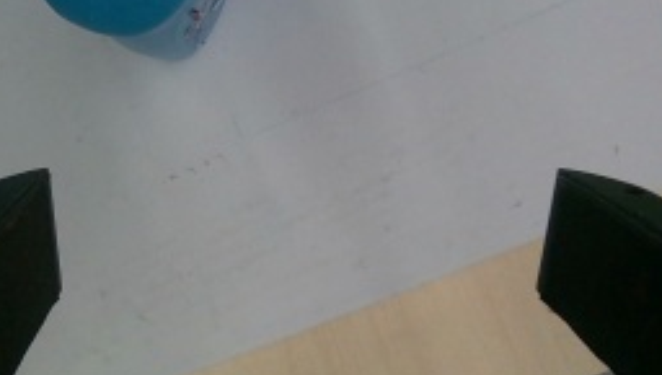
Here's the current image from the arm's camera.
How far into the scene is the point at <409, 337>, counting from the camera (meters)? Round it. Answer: Roughly 0.36m.
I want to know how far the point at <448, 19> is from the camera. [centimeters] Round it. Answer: 32cm or so.
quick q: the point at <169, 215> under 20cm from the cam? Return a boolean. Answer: false
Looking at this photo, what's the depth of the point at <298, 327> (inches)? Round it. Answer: Maybe 14in.
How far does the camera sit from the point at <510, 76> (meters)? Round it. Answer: Somewhere near 0.34m.
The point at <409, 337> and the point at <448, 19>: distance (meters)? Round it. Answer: The distance is about 0.19m.
